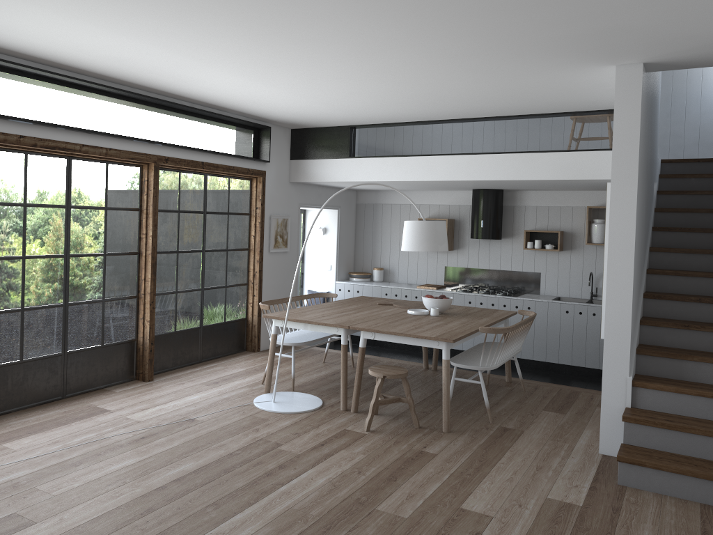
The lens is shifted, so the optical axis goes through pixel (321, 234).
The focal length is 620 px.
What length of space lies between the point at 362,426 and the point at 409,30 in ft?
10.0

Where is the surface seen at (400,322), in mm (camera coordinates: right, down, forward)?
(724, 799, 5569)

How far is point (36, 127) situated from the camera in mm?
4969

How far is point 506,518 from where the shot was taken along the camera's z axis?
3.48 meters

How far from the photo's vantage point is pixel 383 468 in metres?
4.13

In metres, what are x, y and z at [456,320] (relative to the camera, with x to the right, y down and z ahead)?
(1.28, 0.81, 5.79)

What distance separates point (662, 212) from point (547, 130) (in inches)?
54.4

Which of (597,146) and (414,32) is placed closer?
(414,32)

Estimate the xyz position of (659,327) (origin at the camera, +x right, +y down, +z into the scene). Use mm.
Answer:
(2663, 732, 4833)

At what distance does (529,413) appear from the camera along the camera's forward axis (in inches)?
215

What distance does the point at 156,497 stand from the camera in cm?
361

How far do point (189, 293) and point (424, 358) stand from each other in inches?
108

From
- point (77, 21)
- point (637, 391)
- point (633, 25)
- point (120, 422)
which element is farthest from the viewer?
point (120, 422)

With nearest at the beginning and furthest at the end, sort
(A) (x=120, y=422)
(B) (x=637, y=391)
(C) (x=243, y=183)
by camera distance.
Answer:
(B) (x=637, y=391), (A) (x=120, y=422), (C) (x=243, y=183)

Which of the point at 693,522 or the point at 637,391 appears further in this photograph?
the point at 637,391

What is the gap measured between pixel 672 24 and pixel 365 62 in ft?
6.55

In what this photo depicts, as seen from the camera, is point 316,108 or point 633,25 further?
point 316,108

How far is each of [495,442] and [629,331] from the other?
4.21 ft

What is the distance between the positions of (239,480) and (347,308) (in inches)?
107

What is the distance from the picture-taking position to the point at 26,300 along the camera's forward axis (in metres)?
5.11

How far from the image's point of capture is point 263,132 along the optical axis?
7639 mm

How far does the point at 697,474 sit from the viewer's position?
375 cm

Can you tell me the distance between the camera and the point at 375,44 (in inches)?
163
